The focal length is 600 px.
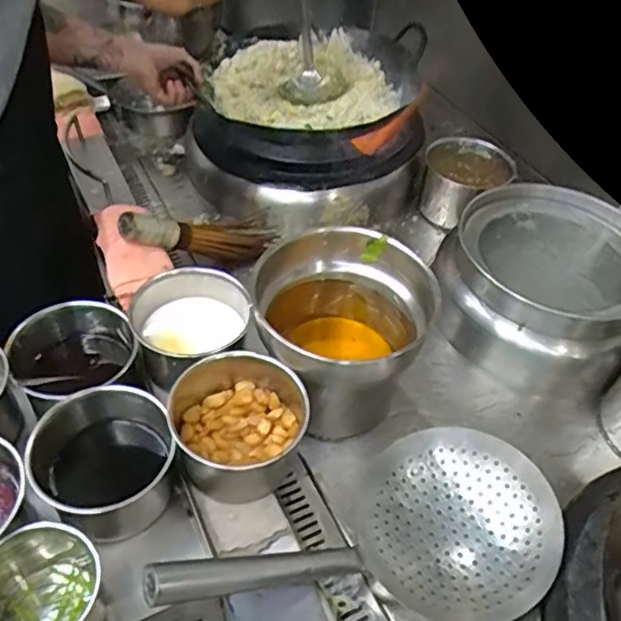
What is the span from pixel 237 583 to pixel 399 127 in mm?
828

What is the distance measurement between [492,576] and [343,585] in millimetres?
174

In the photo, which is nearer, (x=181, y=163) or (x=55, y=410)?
(x=55, y=410)

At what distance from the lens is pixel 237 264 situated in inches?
42.50

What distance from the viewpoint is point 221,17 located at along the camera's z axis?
1314mm

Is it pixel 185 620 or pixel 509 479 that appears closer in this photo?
pixel 185 620

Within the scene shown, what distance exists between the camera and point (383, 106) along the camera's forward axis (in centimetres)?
111.5

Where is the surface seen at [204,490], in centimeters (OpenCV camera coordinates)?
(-12.4, 21.0, 70.3)

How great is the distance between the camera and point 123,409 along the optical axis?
738 mm

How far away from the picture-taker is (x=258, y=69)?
1.141m

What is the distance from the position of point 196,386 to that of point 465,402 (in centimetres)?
41.0

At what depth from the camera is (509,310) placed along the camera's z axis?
3.119 feet

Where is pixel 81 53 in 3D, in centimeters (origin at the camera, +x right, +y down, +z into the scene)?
(-34.1, -38.2, 89.6)

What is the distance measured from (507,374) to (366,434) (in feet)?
0.969

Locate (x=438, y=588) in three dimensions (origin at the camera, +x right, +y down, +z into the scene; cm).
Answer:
(14.6, 31.8, 68.8)

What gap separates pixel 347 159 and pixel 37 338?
0.596m

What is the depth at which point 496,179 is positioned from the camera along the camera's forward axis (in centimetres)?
111.6

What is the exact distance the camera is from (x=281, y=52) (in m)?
1.168

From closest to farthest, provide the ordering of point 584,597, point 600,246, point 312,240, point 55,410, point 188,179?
point 584,597 < point 55,410 < point 312,240 < point 600,246 < point 188,179

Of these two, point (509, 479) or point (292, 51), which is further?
point (292, 51)

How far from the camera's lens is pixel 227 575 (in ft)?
1.897

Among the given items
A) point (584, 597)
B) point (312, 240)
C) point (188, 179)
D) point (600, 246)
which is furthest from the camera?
point (188, 179)

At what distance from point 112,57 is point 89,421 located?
559 mm
